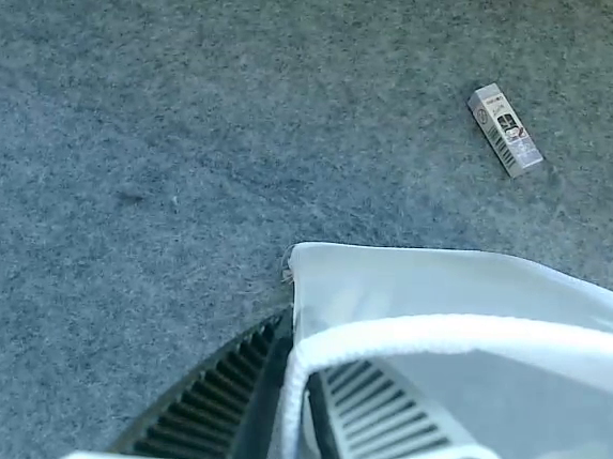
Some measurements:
Q1. how long the small box at [505, 132] is, in centimeters?
A1. It measures roughly 5.9 cm.

Q2. Please tell me the depth of the small box at [505, 132] as seen from the camera. (Unit: centimeters)
A2. About 29.5 cm.

